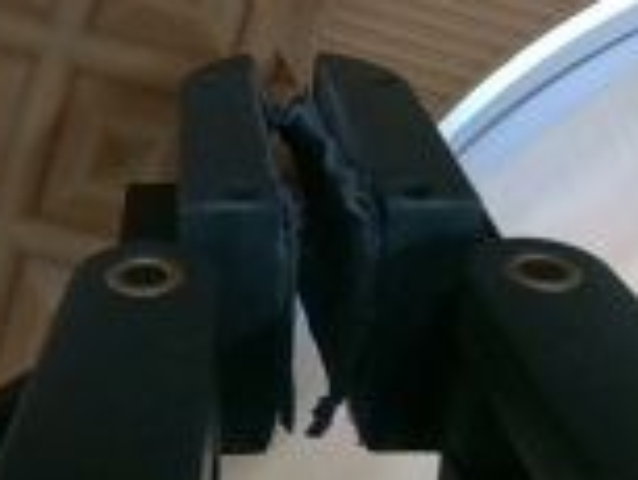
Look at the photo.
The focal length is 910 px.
depth from camera for the overturned sneaker at (31, 35)
[A] 9.1 inches
[B] 4.7 inches
Answer: [B]
depth from camera for point (268, 277)
[A] 3.4 inches
[B] 1.7 inches
Answer: [A]
depth from camera for point (97, 31)
[A] 2.2 inches
[B] 1.0 inches
[C] 4.8 inches
[D] 10.4 inches
Answer: [C]
depth from camera for point (590, 277)
[A] 2.2 inches
[B] 4.4 inches
[C] 3.1 inches
Answer: [C]
depth from camera for point (452, 411)
[A] 3.5 inches
[B] 6.8 inches
Answer: [A]
depth from camera for point (435, 327)
[A] 9.7 inches
[B] 3.5 inches
[C] 2.1 inches
[D] 5.8 inches
Answer: [B]
